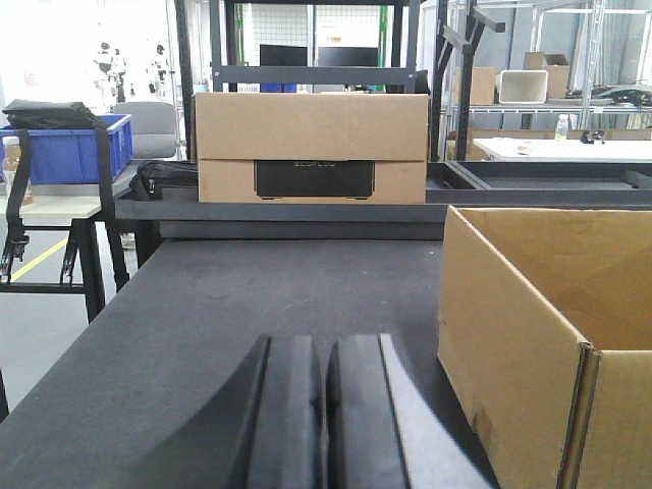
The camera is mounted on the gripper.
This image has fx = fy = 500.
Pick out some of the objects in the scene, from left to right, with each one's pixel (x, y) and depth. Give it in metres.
1. black bag: [20, 113], 1.387 m
2. blue plastic crate: [59, 156], 1.397 m
3. black bag: [152, 176], 1.387 m
4. closed cardboard box: [252, 147], 0.976 m
5. open cardboard box: [545, 349], 0.343 m

